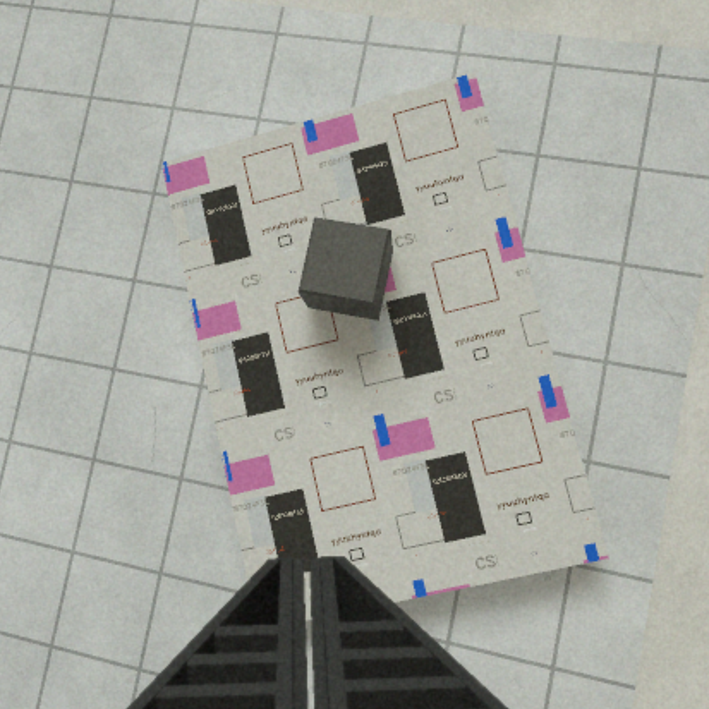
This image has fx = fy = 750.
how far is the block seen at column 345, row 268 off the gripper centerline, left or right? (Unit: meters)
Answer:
right by 0.017
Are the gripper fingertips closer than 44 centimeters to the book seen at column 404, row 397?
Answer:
yes
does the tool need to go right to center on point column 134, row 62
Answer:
no
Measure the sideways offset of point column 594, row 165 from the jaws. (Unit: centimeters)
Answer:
right by 11.8
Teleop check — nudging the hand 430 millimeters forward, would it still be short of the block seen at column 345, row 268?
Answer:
no
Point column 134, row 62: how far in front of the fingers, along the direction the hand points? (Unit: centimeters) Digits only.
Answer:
27.6
